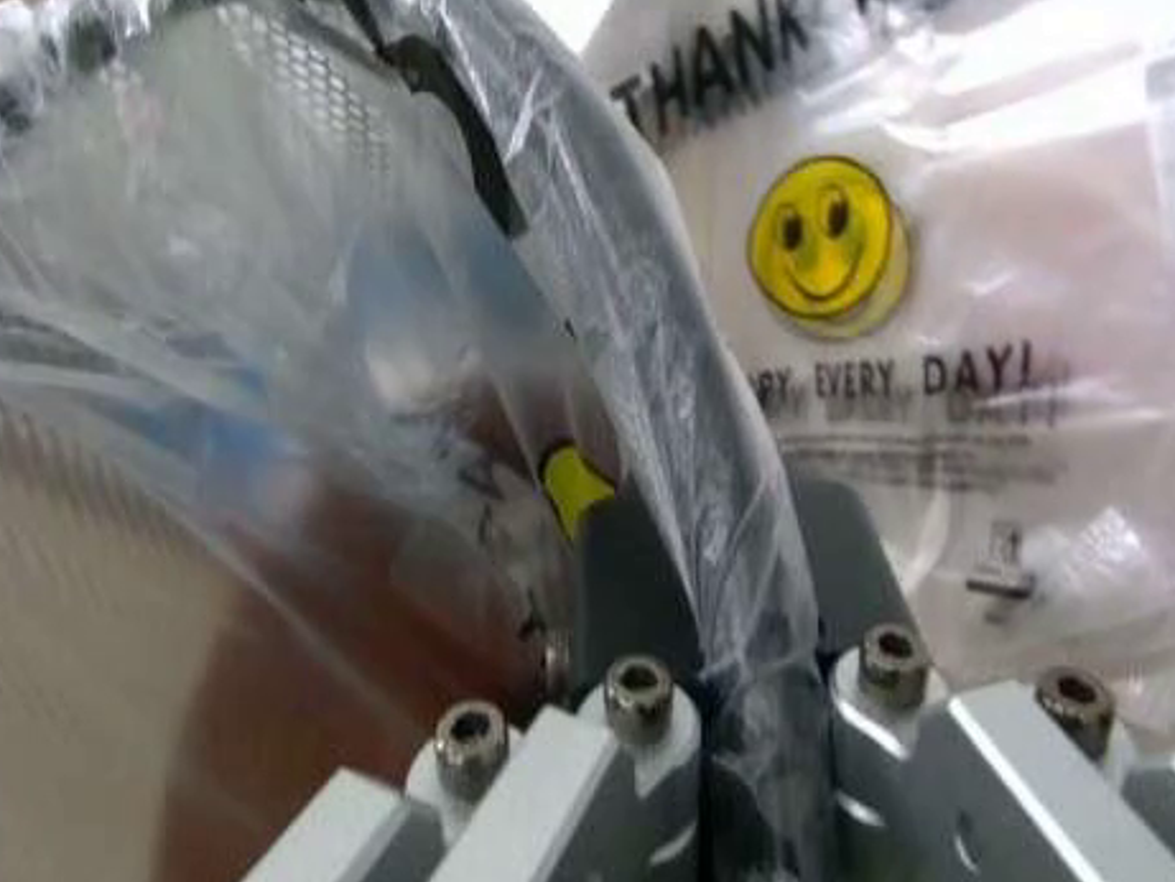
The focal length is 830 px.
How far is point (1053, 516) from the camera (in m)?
0.34
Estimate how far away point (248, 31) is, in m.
0.14
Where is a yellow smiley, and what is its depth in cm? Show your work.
Pixel: (827, 230)
Opposite edges: (780, 175), (877, 322)
Size in pixels = √((877 - 780)² + (322 - 175)²) = 176 px
True size ≈ 8.3 cm
Depth = focal length · true size / size in pixels = 830 · 8.3 / 176 = 39.1 cm
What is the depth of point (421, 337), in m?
0.17
